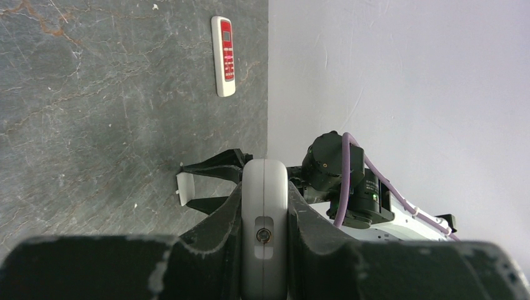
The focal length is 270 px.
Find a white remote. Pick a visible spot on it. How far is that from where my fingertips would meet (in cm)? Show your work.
Where the fingertips would meet: at (265, 185), depth ≈ 14.9 cm
White remote: at (221, 24), depth ≈ 45.1 cm
Ahead = object depth − fingertip depth = 45.1 − 14.9 = 30.2 cm
Right of the fingertips ≈ -7.8 cm
Down from the fingertips ≈ -23.1 cm
Total distance = √(ahead² + right² + down²) = √(30.2² + (-7.8)² + (-23.1)²) = 38.8 cm
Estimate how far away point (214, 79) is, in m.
0.472
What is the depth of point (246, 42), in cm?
61.1
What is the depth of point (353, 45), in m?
0.779
